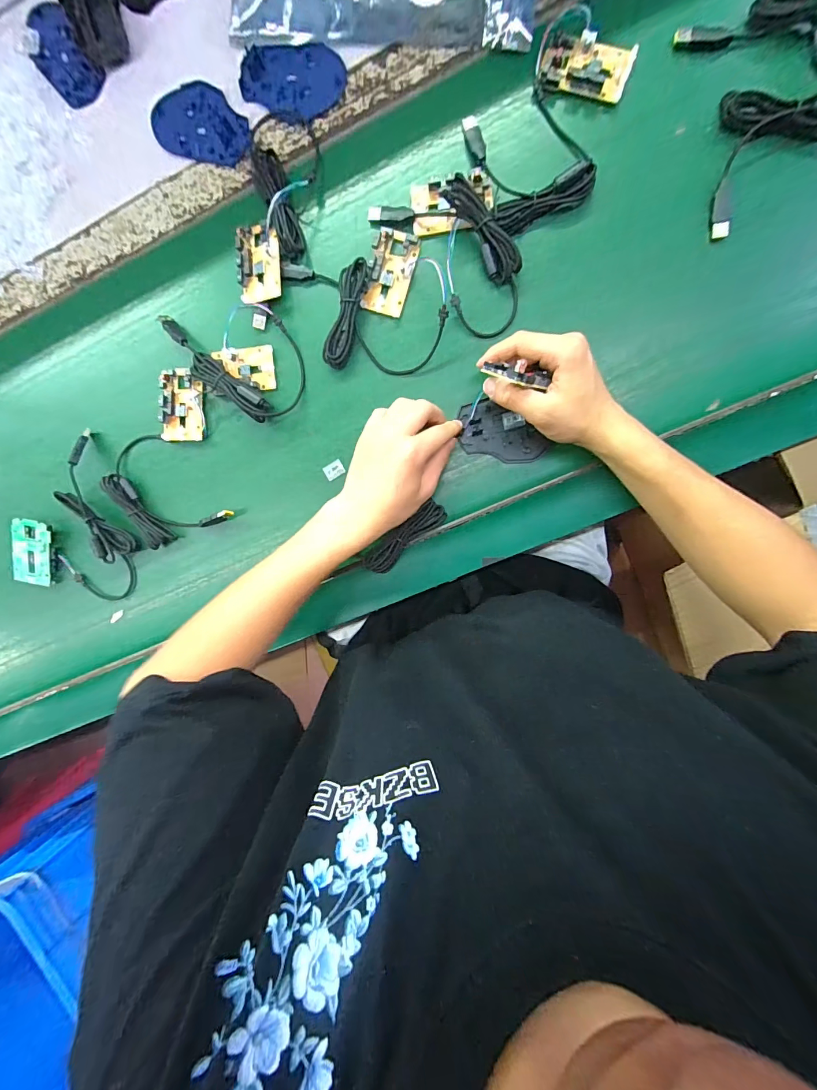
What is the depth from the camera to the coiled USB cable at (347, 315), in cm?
39.6
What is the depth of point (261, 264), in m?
0.388
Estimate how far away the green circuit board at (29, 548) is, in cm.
45.3
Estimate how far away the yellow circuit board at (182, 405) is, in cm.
42.5
